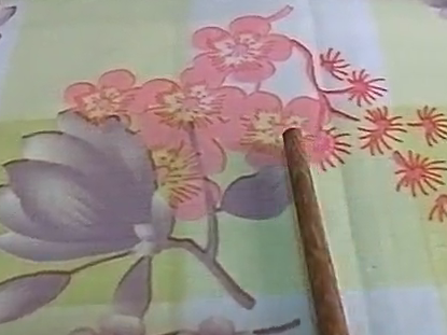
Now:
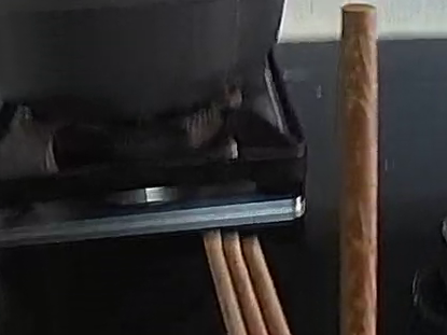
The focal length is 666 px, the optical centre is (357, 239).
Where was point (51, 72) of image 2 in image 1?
out of view
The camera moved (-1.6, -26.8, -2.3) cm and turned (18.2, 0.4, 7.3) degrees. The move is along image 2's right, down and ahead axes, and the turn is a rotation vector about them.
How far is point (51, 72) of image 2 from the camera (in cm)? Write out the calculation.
Same point in image 1: out of view, so can't triangulate
Depth ≈ 33.8 cm
